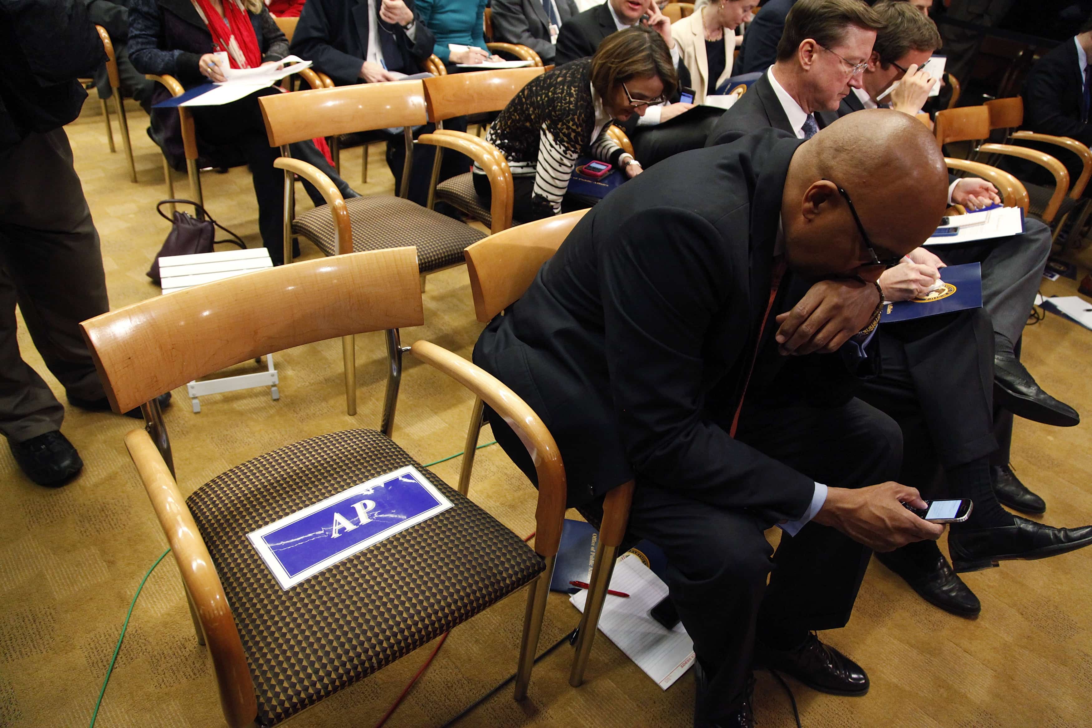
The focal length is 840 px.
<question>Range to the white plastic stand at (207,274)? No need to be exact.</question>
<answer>72 in from the camera.</answer>
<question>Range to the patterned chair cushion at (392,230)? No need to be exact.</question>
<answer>79 in from the camera.</answer>
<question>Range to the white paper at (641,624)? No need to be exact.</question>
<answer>62 in from the camera.</answer>
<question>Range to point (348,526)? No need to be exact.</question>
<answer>47 in from the camera.</answer>
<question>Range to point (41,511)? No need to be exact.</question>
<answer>66 in from the camera.</answer>
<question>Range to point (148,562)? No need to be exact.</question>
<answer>63 in from the camera.</answer>
